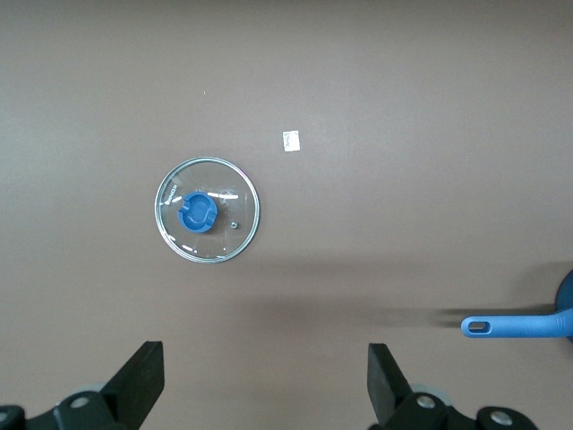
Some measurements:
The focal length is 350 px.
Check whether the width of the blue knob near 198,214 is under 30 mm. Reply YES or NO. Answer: NO
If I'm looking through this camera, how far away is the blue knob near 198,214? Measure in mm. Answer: 521 mm
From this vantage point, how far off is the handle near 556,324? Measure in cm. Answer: 44.5 cm
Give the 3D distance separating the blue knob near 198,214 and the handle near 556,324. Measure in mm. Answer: 509 mm
